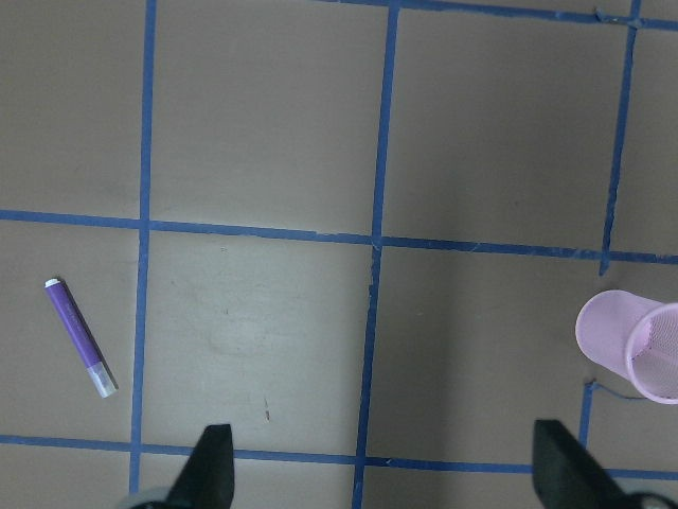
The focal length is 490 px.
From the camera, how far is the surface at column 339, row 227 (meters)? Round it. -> 0.51
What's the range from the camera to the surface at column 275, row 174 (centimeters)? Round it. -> 50
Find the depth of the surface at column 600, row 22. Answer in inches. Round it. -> 19
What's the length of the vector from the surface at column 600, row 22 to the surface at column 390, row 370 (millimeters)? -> 416
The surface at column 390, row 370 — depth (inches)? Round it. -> 21
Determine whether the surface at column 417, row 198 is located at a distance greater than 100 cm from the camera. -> no
